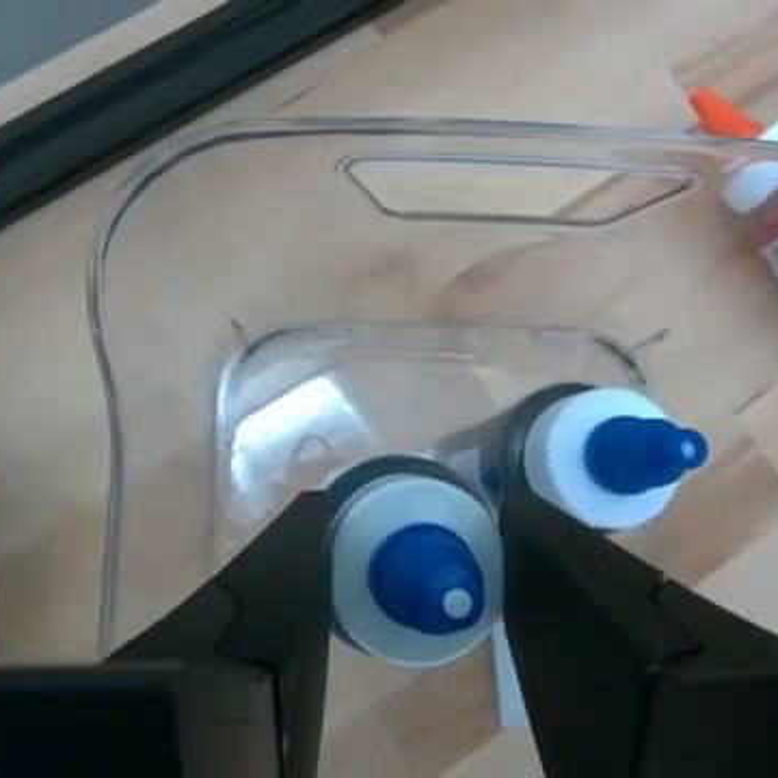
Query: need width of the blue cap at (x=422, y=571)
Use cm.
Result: 1.5 centimeters
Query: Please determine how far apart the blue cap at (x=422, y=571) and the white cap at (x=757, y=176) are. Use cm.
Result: 20.8 centimeters
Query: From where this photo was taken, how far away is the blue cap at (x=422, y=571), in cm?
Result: 8.8 centimeters
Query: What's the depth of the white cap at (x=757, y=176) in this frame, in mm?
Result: 227 millimeters
